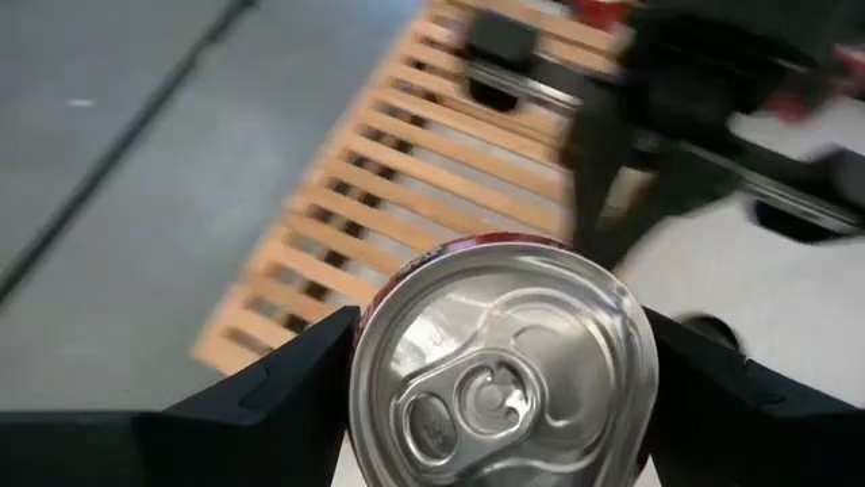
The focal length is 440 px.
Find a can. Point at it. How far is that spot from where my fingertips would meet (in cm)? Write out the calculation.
Where the fingertips would meet: pixel (477, 324), depth ≈ 11.0 cm
Can: pixel (503, 392), depth ≈ 8.4 cm
Forward = object depth - fingertip depth = 8.4 - 11.0 = -2.6 cm
Right of the fingertips ≈ 0.3 cm
Down from the fingertips ≈ 0.9 cm
Distance = √(forward² + right² + down²) = √((-2.6)² + 0.3² + 0.9²) = 2.8 cm
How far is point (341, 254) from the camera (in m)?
0.328
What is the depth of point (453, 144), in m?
0.355
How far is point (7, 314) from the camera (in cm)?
133.9
